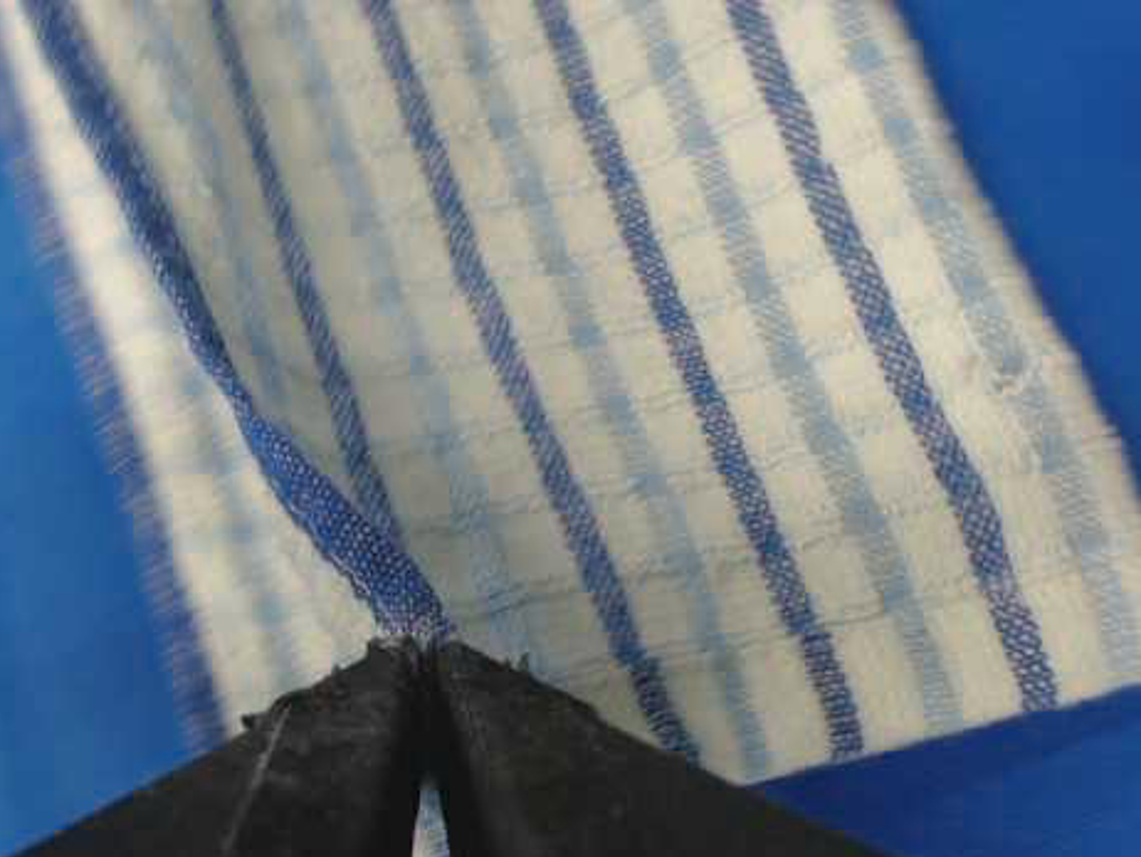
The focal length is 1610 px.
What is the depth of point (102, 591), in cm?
24.7
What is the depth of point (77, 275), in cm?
25.7
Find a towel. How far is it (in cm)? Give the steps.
Location: (685, 371)
Opposite edges: (122, 390), (1090, 390)
Apparent span = 1090 - 122 = 968 px
True span ≈ 14.3 cm
Distance from the camera = focal length × true span / apparent span = 1610 × 14.3 / 968 = 23.8 cm
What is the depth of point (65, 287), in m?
0.258
